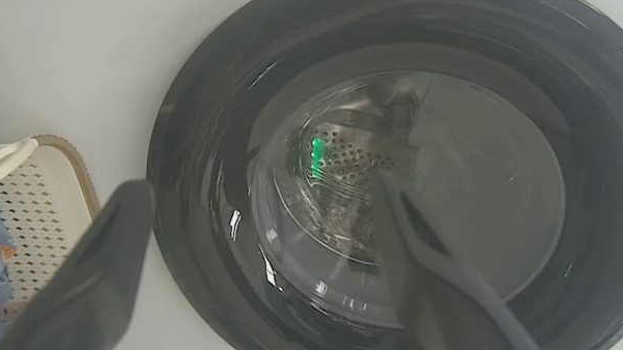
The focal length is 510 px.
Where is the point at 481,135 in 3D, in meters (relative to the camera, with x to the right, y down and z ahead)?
(0.157, -0.037, 0.484)

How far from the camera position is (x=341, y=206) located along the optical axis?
1.852ft

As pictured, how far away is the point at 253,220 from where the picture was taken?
539 millimetres

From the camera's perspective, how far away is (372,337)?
1.899 ft

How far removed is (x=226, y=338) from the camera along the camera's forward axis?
567mm

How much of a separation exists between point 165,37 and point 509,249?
394 mm

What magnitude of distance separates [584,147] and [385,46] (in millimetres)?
185

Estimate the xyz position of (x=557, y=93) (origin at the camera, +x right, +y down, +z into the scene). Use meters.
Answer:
(0.195, -0.065, 0.414)

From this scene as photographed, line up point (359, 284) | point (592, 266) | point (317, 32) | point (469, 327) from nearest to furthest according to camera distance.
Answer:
point (469, 327), point (317, 32), point (592, 266), point (359, 284)

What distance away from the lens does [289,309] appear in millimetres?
573

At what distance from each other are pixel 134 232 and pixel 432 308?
0.168 ft

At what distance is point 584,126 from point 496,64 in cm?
8.8

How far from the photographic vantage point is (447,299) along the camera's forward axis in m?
0.077

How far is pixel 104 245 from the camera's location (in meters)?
0.084

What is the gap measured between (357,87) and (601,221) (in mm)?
243

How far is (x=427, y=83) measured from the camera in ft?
1.505

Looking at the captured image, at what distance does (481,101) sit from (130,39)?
1.047ft

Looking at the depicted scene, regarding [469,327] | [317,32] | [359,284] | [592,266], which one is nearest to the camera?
[469,327]

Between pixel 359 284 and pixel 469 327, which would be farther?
pixel 359 284

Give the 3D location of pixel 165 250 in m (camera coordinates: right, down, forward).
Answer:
(-0.150, 0.077, 0.518)

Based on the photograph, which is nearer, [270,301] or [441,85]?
[441,85]

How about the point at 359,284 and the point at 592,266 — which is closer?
the point at 592,266

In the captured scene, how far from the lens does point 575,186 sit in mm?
462
